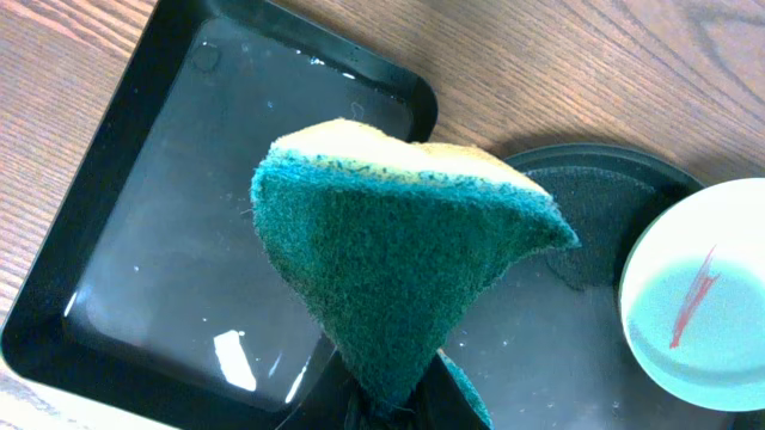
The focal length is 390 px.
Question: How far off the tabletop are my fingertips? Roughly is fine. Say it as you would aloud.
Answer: twenty centimetres

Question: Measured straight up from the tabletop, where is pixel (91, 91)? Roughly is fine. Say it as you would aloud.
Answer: zero centimetres

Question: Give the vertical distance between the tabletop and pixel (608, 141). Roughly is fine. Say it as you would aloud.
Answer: zero centimetres

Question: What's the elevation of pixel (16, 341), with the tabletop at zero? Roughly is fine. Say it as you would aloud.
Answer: three centimetres

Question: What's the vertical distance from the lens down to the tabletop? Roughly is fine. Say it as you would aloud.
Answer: twenty-nine centimetres

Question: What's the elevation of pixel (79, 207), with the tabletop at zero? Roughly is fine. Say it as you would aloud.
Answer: three centimetres

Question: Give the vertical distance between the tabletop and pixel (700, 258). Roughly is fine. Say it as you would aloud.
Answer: two centimetres

